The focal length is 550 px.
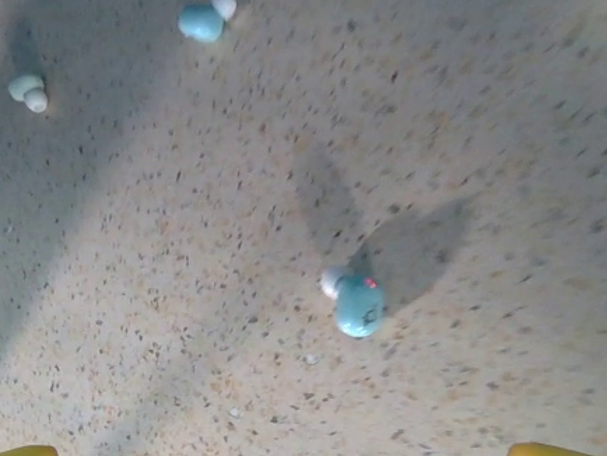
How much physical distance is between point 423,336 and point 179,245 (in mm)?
115

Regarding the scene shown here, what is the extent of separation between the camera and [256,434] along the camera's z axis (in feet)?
0.681

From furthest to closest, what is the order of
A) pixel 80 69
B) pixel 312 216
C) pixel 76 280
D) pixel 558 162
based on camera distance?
1. pixel 80 69
2. pixel 76 280
3. pixel 312 216
4. pixel 558 162

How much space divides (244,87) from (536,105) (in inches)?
4.61

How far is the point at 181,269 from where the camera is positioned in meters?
0.239

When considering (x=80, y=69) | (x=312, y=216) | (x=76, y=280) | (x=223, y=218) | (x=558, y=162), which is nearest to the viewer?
(x=558, y=162)

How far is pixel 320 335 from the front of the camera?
20.1 centimetres

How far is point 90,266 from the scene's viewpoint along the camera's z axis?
10.60 inches

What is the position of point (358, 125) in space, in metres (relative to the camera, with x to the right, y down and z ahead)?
(0.020, -0.038, 0.208)

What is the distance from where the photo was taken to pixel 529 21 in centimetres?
18.4

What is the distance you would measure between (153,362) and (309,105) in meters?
0.130

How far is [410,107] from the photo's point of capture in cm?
19.9

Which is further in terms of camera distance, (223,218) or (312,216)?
(223,218)

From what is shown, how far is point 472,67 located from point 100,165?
18.3 cm

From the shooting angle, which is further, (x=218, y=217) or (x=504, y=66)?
(x=218, y=217)

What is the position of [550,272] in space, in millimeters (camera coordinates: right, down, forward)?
(74, 14, 168)

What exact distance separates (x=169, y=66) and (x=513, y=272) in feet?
0.592

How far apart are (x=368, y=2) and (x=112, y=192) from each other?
0.147 metres

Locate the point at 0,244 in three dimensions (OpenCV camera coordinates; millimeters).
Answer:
(-177, 9, 310)

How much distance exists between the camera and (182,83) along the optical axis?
10.10 inches

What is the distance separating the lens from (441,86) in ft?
0.640

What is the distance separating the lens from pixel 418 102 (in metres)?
0.198

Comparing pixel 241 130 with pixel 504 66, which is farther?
pixel 241 130
